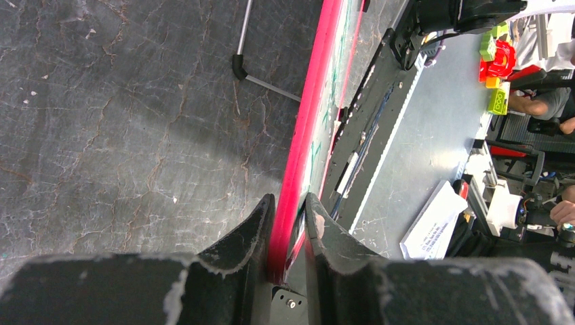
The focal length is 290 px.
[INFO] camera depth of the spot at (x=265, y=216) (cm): 11.2
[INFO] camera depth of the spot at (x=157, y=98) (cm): 25.6
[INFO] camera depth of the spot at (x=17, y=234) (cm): 20.8
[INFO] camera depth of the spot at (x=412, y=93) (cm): 55.2
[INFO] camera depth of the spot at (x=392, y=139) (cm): 52.7
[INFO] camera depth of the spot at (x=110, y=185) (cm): 24.1
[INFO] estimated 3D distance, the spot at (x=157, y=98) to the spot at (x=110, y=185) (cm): 8.4
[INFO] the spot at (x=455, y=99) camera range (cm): 69.6
